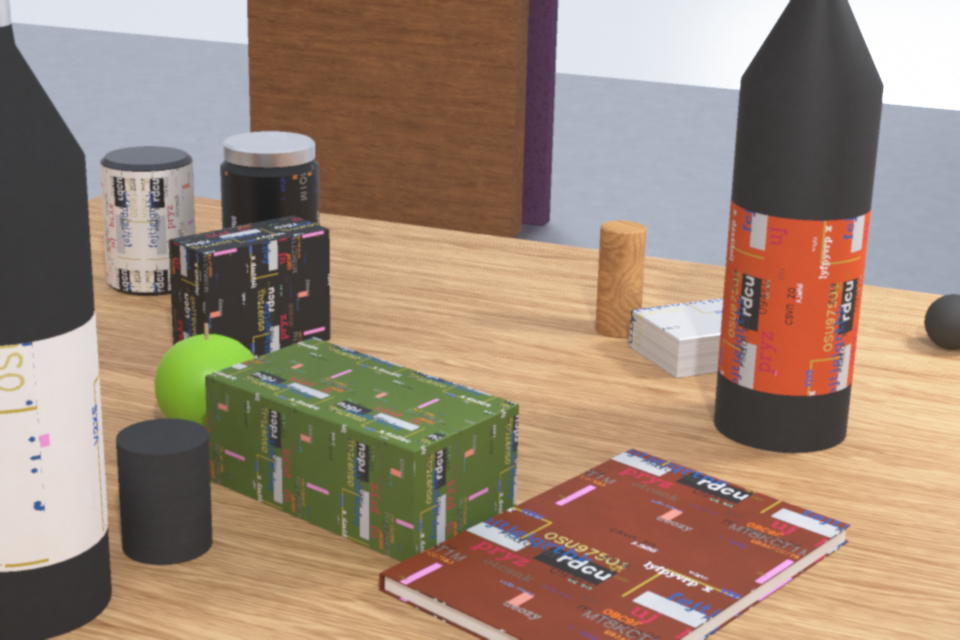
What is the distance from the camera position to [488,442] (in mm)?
874

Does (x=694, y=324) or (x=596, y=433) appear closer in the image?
(x=596, y=433)

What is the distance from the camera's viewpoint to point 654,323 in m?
1.144

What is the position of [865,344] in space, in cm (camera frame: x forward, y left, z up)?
(120.1, -29.8, -1.9)

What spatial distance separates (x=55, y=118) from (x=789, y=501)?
1.584ft

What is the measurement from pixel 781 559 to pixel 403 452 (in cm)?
21.2

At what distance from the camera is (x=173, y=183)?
1.247 meters

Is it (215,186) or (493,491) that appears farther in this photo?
(215,186)

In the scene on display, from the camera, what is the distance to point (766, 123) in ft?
3.100

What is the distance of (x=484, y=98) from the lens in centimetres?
362.3

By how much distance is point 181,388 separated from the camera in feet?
3.191

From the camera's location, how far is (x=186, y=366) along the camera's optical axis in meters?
0.975

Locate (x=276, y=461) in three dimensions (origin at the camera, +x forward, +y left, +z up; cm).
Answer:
(89.7, 11.7, -8.2)

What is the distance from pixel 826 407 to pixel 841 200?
13.7 centimetres

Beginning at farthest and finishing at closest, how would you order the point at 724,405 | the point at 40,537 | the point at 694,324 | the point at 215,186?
the point at 215,186, the point at 694,324, the point at 724,405, the point at 40,537

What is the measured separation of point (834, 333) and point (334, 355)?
1.030 ft

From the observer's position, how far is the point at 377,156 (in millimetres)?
3772
